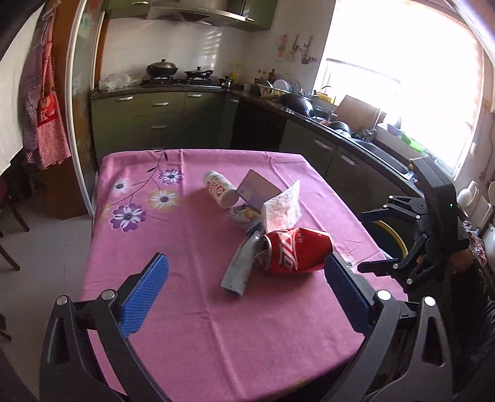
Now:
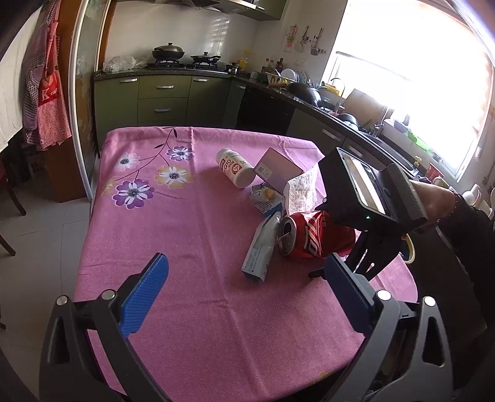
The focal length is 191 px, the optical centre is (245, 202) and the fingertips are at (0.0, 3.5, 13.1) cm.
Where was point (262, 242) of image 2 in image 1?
[241, 260]
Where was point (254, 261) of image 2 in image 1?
[232, 278]
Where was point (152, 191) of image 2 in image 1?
[144, 214]
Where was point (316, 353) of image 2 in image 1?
[292, 361]
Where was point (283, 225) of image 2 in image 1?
[262, 243]
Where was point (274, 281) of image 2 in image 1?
[253, 295]
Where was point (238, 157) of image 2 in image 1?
[222, 179]
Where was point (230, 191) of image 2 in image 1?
[216, 212]
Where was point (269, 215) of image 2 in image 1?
[249, 235]
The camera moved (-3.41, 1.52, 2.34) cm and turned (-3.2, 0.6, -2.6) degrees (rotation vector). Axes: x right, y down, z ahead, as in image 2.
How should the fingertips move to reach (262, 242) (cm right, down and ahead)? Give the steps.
Same point in image 1: (241, 260)
Lens distortion: small
With the camera's turn undone = (241, 260) rotated by (3.2, -0.6, 2.6) degrees = (237, 248)
Parallax in x = 237 − 262 = -25 px
Pixels from centre = 237 − 245 = -8 px
Depth = (focal length × move right − pixels from centre × move ahead) / parallax = (191 × (-3.41) − (-8) × 2.34) / (-25) = (-651.31 − (-18.72)) / (-25) = -632.59 / (-25) = 25.3 cm
Right of the camera = (x − centre x) × depth / focal length = (262 − 245) × 25.3 / 191 = 2.3 cm
Down from the camera = (y − centre y) × depth / focal length = (242 − 202) × 25.3 / 191 = 5.3 cm
From the fingertips = (right, down, depth) − fingertips = (2.3, 5.3, 25.3) − (0.0, 3.5, 13.1) = (2.3, 1.8, 12.2) cm
Between the fingers? no
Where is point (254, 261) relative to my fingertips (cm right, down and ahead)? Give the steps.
Same point in image 1: (232, 278)
Lens distortion: small
With the camera's turn undone = (232, 278) rotated by (3.2, -0.6, 2.6) degrees = (227, 265)
Parallax in x = 227 − 254 = -27 px
Pixels from centre = 227 − 245 = -18 px
Depth = (focal length × move right − pixels from centre × move ahead) / parallax = (191 × (-3.41) − (-18) × 2.34) / (-27) = (-651.31 − (-42.12)) / (-27) = -609.19 / (-27) = 22.6 cm
Right of the camera ≈ 1.0 cm
Down from the camera ≈ 7.2 cm
From the fingertips = (right, down, depth) − fingertips = (1.0, 7.2, 22.6) − (0.0, 3.5, 13.1) = (1.0, 3.7, 9.5) cm
Between the fingers? no
